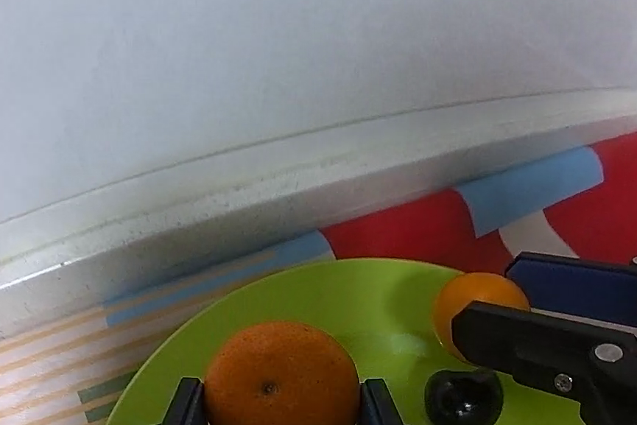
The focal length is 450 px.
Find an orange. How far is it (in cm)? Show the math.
Location: (280, 385)
Opposite edges: (204, 397), (359, 397)
Size in the image = 359 - 204 = 155 px
Real size ≈ 3.7 cm
Depth = focal length * real size / size in the image = 450 * 3.7 / 155 = 10.7 cm
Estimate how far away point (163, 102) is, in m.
0.148
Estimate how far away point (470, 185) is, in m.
0.234
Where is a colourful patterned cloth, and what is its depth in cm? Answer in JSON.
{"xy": [10, 418], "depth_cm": 15.2}
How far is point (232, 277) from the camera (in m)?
0.191
